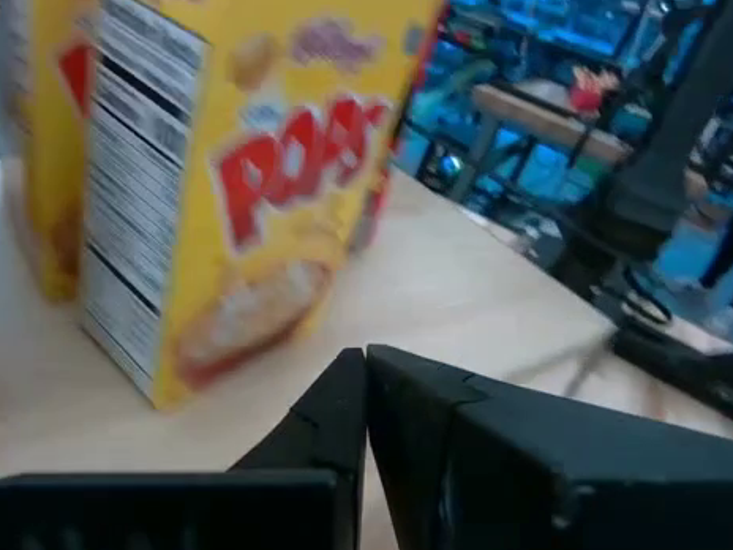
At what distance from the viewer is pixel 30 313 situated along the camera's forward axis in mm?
157

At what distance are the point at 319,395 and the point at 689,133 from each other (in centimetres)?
54.7

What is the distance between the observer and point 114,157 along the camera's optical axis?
0.412 ft

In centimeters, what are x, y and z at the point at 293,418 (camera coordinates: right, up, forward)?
(-1.0, -2.0, 7.0)

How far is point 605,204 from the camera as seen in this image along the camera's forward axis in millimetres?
522

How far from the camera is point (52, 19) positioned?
122 millimetres

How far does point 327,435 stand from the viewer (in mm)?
65

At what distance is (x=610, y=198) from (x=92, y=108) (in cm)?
50.0

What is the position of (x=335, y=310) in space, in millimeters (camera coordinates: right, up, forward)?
(-14, -15, 215)

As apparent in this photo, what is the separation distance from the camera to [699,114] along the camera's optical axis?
0.500 meters

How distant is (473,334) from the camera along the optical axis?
0.767ft

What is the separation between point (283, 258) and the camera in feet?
0.499

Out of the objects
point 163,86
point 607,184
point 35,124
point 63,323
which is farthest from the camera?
point 607,184

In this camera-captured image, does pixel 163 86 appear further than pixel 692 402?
No

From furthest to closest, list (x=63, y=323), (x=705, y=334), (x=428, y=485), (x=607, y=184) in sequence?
(x=705, y=334) → (x=607, y=184) → (x=63, y=323) → (x=428, y=485)

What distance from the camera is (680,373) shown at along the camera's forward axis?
548 millimetres

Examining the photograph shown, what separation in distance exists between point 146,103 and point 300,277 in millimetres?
70

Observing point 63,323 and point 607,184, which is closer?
point 63,323

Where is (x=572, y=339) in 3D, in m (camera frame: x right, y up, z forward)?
(0.100, -0.032, 0.261)

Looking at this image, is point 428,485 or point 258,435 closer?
point 428,485

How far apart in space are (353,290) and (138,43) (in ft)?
0.469

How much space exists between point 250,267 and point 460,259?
17.6 centimetres

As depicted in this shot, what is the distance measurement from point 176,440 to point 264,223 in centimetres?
6.5
